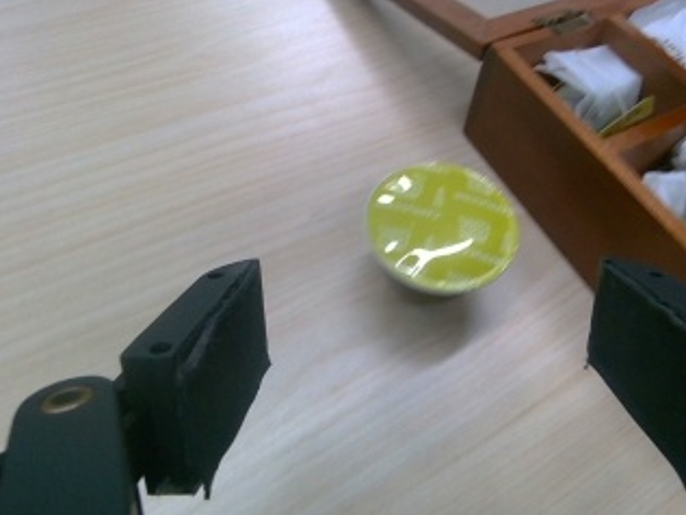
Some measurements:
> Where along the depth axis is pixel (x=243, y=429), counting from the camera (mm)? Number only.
160
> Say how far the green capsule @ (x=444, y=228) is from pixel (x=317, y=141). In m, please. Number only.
0.094
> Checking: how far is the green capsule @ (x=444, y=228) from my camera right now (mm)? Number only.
157
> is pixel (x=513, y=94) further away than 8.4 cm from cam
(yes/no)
Yes.
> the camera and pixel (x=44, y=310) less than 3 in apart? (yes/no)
No.
